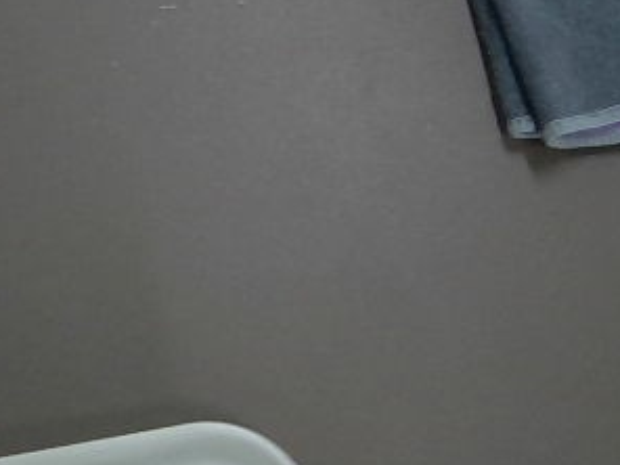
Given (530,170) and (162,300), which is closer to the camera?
(162,300)

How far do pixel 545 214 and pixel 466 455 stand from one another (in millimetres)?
91

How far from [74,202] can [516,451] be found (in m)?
0.170

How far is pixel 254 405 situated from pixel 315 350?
0.090 feet

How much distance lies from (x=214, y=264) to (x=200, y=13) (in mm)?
99

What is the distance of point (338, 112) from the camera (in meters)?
0.355

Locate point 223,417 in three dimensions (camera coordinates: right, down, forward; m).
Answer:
(-0.028, 0.060, 0.314)

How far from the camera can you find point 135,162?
13.31 inches

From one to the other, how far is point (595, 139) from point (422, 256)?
0.259 feet

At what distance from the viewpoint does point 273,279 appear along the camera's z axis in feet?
1.086

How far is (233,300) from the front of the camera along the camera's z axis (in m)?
0.327

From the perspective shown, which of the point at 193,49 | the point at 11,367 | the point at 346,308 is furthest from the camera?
the point at 193,49

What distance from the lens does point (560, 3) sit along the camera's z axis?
0.369 meters

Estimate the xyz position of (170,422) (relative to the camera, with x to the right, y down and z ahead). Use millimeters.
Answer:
(-45, 61, 311)

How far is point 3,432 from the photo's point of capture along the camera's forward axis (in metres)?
0.303

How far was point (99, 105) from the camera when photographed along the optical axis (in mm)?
343

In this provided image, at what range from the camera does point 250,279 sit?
1.082ft

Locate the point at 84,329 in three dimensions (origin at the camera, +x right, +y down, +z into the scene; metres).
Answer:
(-0.074, 0.032, 0.317)

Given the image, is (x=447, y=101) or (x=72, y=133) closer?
(x=72, y=133)

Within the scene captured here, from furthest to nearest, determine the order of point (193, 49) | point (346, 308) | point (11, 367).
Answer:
point (193, 49) > point (346, 308) > point (11, 367)

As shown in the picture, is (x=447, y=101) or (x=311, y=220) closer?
(x=311, y=220)

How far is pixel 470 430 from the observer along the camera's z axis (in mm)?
323

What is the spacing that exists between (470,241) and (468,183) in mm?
22
